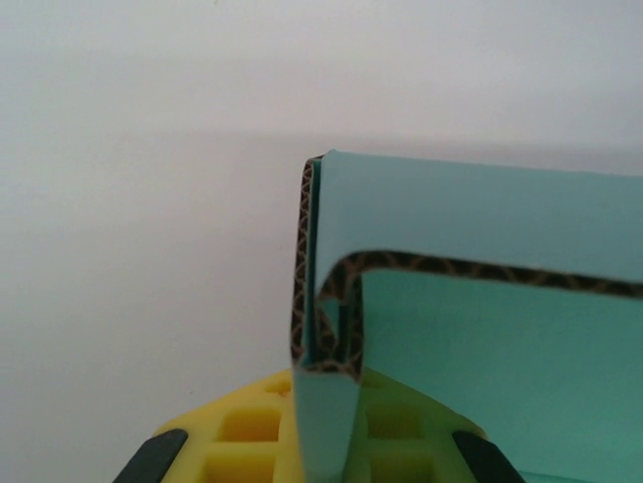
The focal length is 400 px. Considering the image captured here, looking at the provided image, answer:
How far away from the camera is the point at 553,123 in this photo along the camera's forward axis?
21.4 cm

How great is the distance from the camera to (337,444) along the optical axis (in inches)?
2.37

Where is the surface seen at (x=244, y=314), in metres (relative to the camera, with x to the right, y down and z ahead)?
(-0.029, 0.029, 0.157)

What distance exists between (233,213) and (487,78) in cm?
16.2

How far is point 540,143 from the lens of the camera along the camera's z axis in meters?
0.207

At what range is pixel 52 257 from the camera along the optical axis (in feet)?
0.517

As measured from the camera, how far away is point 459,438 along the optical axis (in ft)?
0.200

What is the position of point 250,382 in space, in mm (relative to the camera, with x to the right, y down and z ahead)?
(-26, 54, 149)

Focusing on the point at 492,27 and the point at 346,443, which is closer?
the point at 346,443

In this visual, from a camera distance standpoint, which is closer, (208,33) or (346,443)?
(346,443)

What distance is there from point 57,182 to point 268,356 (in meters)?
0.119

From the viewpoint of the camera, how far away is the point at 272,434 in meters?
0.073

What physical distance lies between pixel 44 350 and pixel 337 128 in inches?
6.14

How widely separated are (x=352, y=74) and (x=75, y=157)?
0.142 meters

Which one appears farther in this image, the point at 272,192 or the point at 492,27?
the point at 492,27

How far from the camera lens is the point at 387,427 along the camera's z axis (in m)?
0.072

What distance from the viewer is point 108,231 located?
164mm
